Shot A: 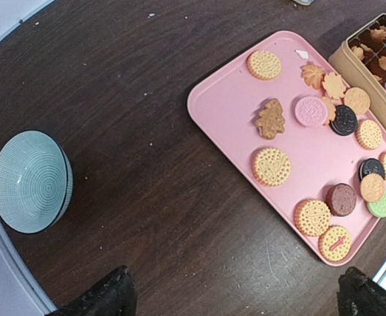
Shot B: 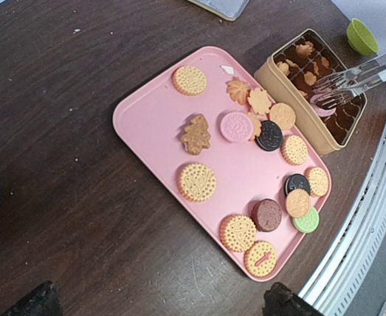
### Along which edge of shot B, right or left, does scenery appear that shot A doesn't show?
right

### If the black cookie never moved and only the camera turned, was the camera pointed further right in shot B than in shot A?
yes

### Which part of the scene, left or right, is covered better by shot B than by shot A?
right

